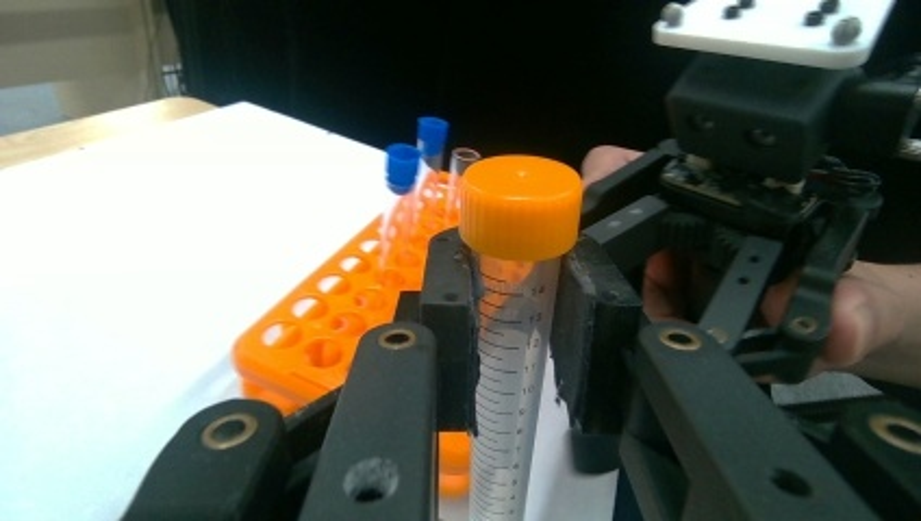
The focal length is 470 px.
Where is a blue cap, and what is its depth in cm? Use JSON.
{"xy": [400, 153], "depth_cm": 22.1}
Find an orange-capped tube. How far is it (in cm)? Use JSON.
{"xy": [520, 189], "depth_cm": 8.0}
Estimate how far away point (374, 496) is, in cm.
4.8
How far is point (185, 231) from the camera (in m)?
0.35
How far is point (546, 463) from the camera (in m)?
0.25
